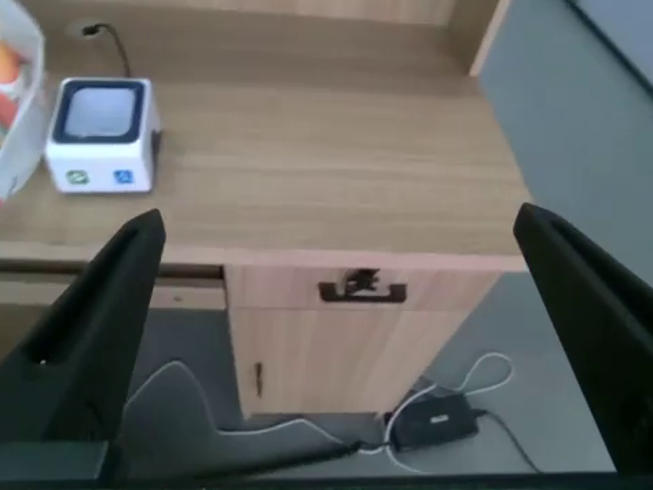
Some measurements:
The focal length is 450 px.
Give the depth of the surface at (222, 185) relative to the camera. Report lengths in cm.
~49.8 centimeters
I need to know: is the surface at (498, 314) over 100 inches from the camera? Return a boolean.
false
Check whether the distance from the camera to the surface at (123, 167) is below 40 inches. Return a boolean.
true
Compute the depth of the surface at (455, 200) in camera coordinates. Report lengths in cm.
~53.9 centimeters
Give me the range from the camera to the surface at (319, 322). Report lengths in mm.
~638 millimeters
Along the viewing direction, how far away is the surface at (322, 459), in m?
~0.994 meters
